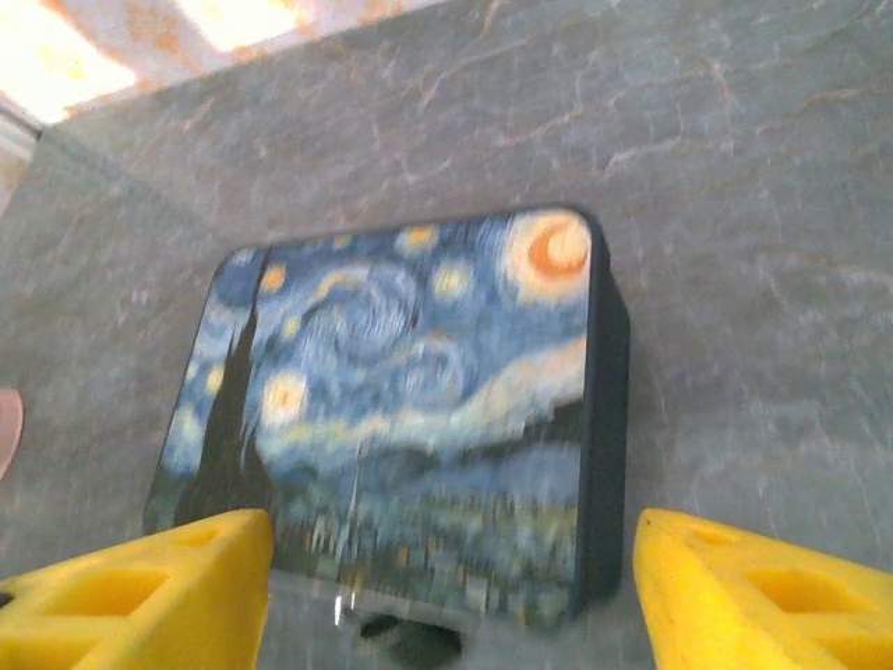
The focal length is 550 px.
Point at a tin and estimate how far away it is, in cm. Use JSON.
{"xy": [406, 405], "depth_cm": 17.8}
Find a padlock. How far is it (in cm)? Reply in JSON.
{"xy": [412, 644], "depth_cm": 19.9}
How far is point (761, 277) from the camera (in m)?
0.216
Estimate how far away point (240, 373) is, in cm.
21.7
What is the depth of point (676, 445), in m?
0.208
